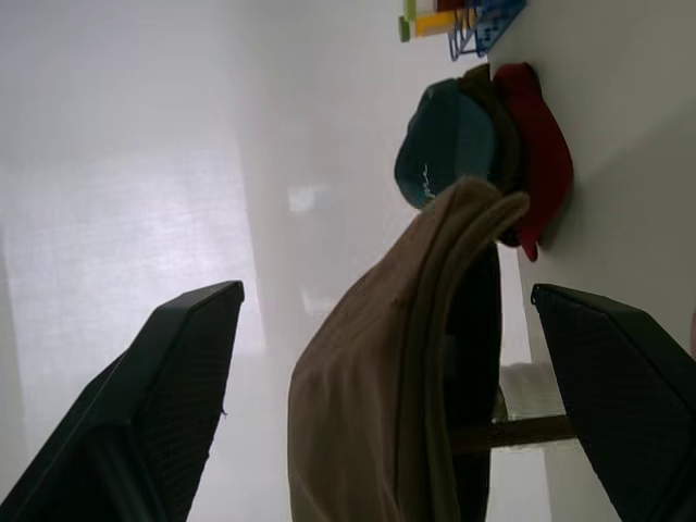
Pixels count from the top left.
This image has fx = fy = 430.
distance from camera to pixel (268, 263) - 81.7 cm
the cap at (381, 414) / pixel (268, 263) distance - 73.6 cm
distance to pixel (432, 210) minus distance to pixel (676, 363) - 5.0 cm
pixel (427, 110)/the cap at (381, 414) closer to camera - the cap at (381, 414)
